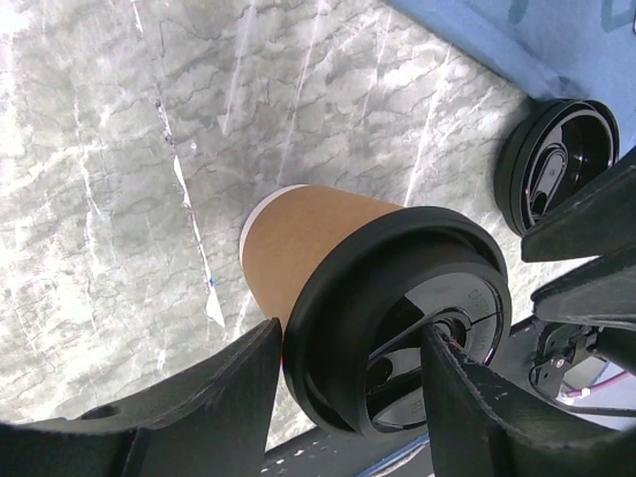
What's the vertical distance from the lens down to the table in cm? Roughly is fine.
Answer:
around 20 cm
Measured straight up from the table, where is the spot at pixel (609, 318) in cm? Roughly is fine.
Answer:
around 14 cm
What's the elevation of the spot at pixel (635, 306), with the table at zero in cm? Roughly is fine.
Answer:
around 14 cm
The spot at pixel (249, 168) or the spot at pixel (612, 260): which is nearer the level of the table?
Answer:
the spot at pixel (249, 168)
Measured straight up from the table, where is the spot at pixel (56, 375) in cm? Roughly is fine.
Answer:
around 0 cm
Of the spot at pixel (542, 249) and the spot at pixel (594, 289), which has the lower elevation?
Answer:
the spot at pixel (542, 249)
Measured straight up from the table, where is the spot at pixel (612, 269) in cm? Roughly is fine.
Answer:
around 14 cm
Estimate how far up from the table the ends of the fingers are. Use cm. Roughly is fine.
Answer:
around 9 cm
